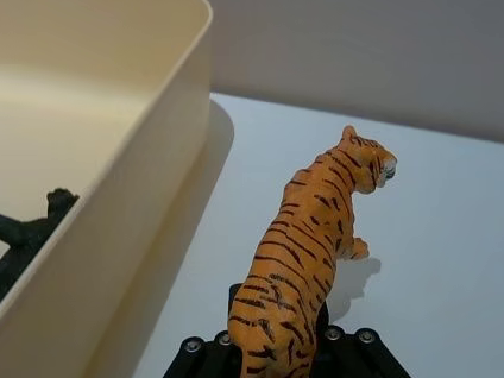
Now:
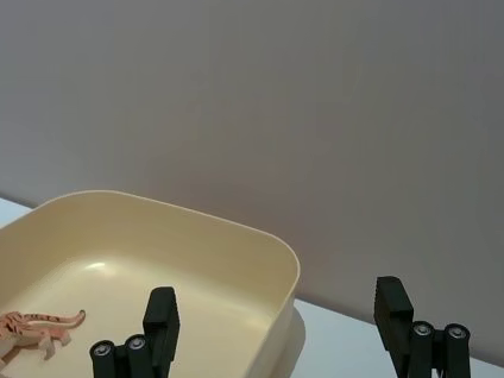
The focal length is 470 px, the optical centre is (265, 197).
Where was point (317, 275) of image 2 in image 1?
[242, 52]
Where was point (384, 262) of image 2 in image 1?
[333, 11]
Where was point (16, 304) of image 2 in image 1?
out of view
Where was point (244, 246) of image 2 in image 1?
[129, 9]
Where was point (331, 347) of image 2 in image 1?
[268, 142]
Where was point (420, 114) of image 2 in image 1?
out of view
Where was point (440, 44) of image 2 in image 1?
out of view
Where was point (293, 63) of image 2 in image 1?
out of view
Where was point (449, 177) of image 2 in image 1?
out of view
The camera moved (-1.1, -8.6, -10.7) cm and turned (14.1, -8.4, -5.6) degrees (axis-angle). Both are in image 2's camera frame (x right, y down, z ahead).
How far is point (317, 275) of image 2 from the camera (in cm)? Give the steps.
In image 1: (242, 52)
Lens distortion: small
Without the rotation = (242, 52) rotated by (-14.1, 8.4, 5.6) degrees = (319, 173)
Shift in y = 173 - 275 = -102 px
Pixels from centre = 173 - 197 = -24 px
Depth = (focal length * move down - pixels from centre * move ahead) / shift = (470 * (-8.6) - (-24) * (-10.7)) / (-102) = (-4042 - 256.8) / (-102) = -4298.8 / (-102) = 42.1 cm
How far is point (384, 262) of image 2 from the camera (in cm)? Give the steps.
In image 1: (333, 11)
Lens distortion: small
Without the rotation = (333, 11) rotated by (-14.1, 8.4, 5.6) degrees = (411, 142)
Shift in y = 142 - 262 = -120 px
Pixels from centre = 142 - 197 = -55 px
Depth = (focal length * move down - pixels from centre * move ahead) / shift = (470 * (-8.6) - (-55) * (-10.7)) / (-120) = (-4042 - 588.5) / (-120) = -4630.5 / (-120) = 38.6 cm
